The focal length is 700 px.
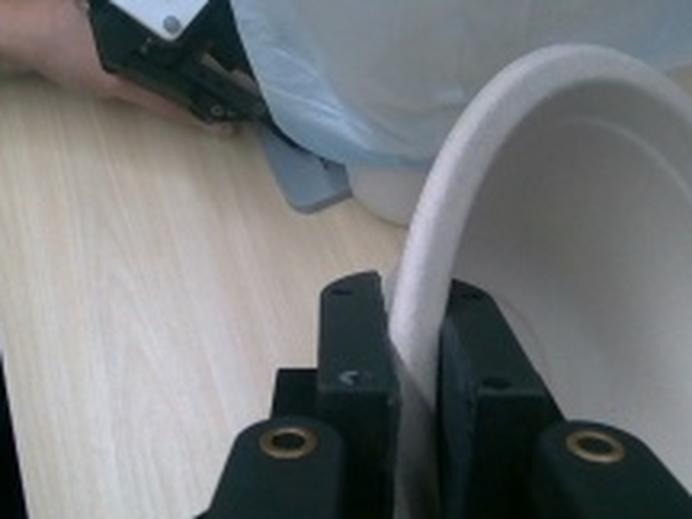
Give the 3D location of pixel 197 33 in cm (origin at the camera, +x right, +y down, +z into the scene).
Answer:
(-6.8, -10.3, 31.9)

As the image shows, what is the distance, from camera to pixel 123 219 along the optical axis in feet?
1.304

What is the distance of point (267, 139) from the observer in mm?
403

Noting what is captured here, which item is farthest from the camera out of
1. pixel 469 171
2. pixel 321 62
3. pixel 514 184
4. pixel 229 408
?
pixel 229 408

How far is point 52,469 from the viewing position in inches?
13.35

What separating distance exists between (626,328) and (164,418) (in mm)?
241

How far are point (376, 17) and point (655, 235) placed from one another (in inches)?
4.05

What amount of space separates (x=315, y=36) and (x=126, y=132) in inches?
8.51

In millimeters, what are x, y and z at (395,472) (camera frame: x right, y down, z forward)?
(6, 26, 85)

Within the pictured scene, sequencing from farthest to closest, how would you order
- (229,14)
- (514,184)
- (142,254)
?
(142,254)
(229,14)
(514,184)

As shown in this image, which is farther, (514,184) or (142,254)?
(142,254)

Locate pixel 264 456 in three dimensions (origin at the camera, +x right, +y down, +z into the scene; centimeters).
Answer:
(-0.8, 2.0, 6.9)

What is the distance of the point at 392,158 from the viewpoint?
0.967 feet

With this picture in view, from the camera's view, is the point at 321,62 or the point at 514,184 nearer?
the point at 514,184

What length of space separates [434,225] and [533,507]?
0.040 m

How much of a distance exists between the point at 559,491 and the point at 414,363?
0.029 meters

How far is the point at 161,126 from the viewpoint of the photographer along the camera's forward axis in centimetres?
42.3

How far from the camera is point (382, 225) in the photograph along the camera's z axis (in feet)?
1.266

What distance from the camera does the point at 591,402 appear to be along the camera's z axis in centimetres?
18.3

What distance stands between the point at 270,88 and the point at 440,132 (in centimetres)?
7.5

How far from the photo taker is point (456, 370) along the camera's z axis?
3.30 inches

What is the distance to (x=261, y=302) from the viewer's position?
371mm

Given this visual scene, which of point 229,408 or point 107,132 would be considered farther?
point 107,132
